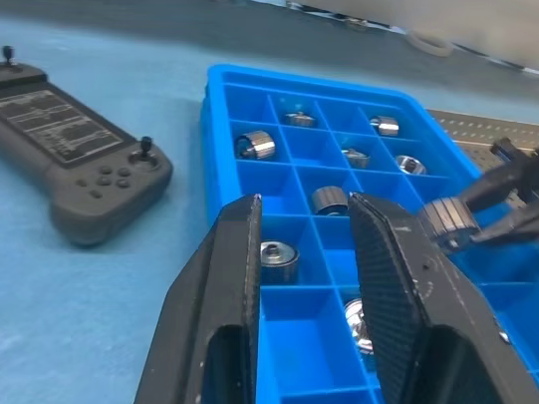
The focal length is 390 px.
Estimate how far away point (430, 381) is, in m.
0.061
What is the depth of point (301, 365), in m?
0.201
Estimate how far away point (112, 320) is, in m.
0.210
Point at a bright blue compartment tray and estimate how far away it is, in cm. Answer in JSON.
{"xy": [312, 368], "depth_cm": 20.2}
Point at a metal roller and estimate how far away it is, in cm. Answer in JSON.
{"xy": [448, 221], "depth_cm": 22.7}
